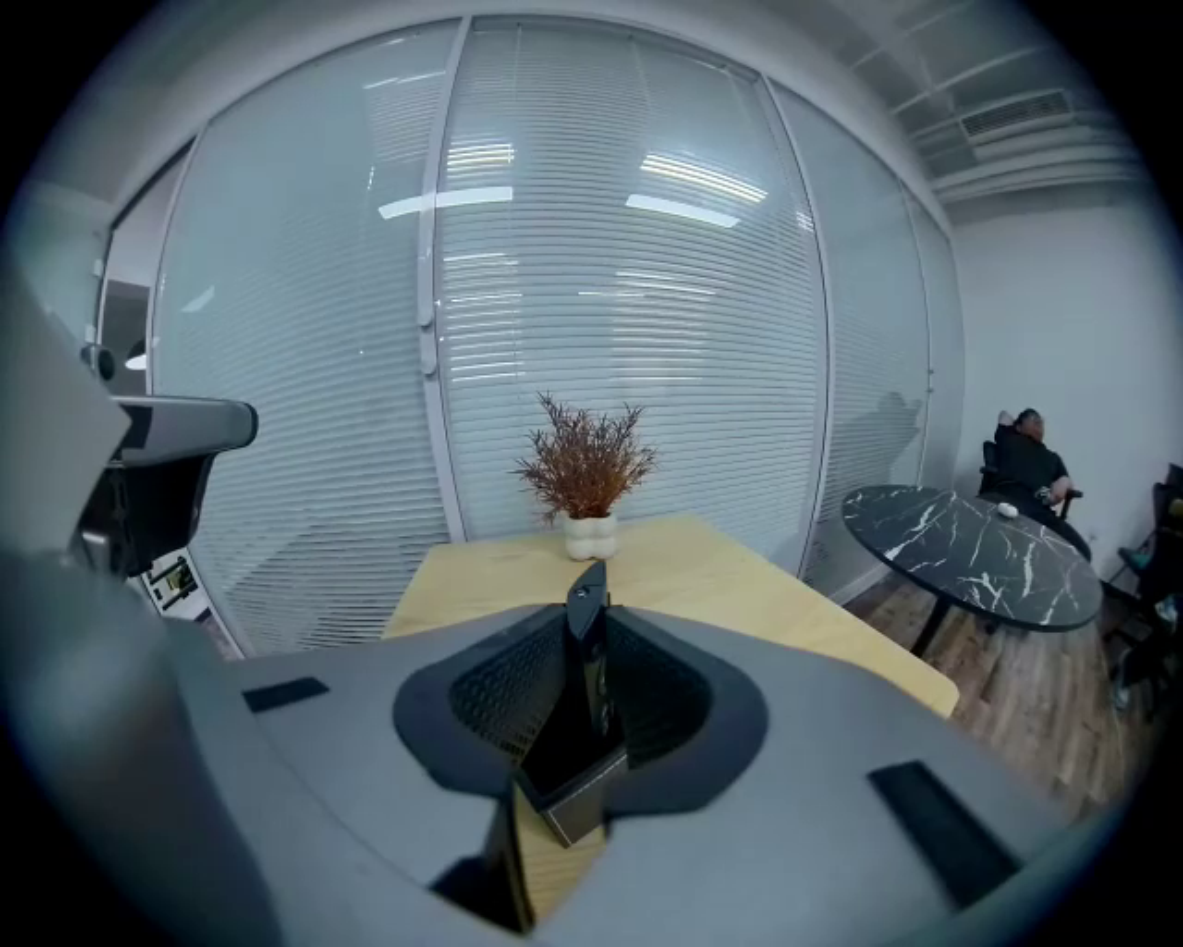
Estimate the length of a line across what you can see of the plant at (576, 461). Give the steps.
Real span ≈ 19.3 cm
Edge pixels: (535, 456), (649, 471)
Span in pixels = √((649 − 535)² + (471 − 456)²) = 115 px
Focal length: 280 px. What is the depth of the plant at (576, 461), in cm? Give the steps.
Depth = focal length × real span ÷ span in pixels = 280 × 19.3 ÷ 115 = 47.0 cm
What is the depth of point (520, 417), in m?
0.568
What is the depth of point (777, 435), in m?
0.719
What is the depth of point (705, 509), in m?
0.720
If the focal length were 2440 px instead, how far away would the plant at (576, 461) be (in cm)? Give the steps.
Depth = focal length × real span ÷ span in pixels = 2440 × 19.3 ÷ 115 = 409.5 cm
